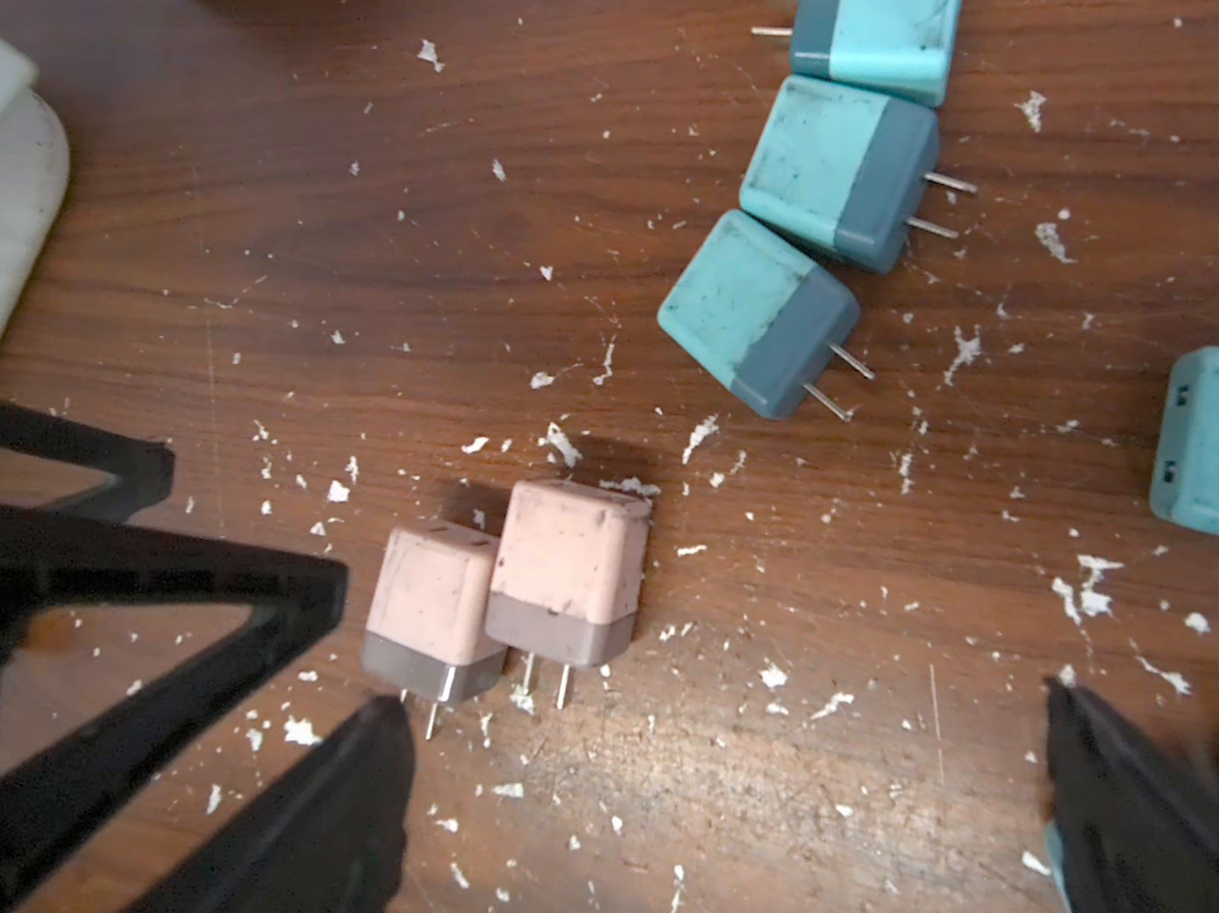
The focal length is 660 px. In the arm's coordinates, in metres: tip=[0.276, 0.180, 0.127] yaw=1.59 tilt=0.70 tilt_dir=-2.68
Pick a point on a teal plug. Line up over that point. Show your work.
Teal plug: pixel (758, 312)
Going straight down, the gripper lands at: (830, 600)
Error right in the image: about -0.013 m
Error up in the image: about 0.077 m
Image right, in the arm's axes = (cos(yaw), sin(yaw)) = (cos(1.59), sin(1.59)) = (-0.019, 1.000)
Image up, in the arm's axes = (-sin(yaw), cos(yaw)) = (-1.000, -0.019)
Move = error right * image right + error up * image up = -0.013 * (-0.019, 1.000) + 0.077 * (-1.000, -0.019) = (-0.077, -0.014) m
New position = tip + move = (0.276, 0.180) + (-0.077, -0.014) = (0.199, 0.166) m
Distance to move = sqrt((-0.077)^2 + (-0.014)^2) = 0.078 m
Already lined up (within 0.02 m)? 0.078 >= 0.02, so no
